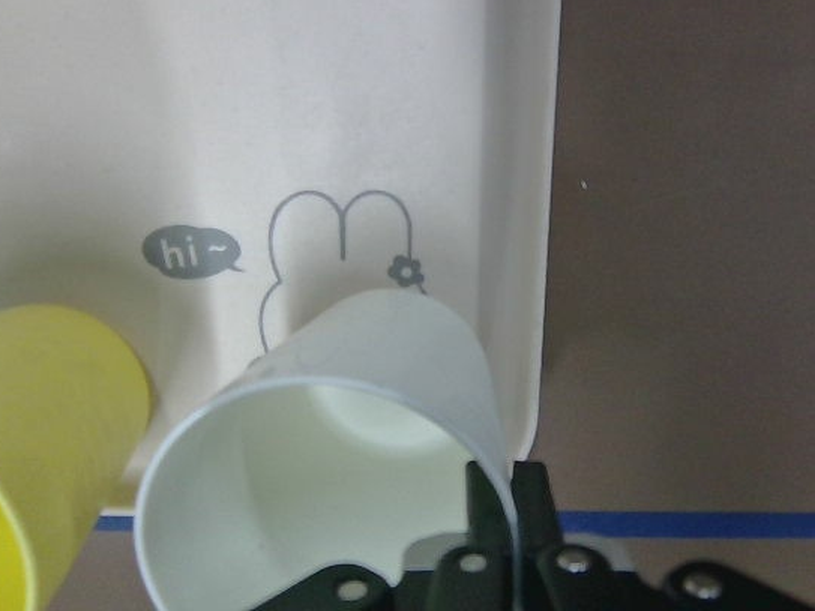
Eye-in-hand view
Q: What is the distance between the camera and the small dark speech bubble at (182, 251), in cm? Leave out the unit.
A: 20.5
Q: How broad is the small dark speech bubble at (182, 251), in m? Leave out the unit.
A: 0.015
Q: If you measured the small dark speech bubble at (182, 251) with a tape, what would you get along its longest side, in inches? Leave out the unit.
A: 1.1
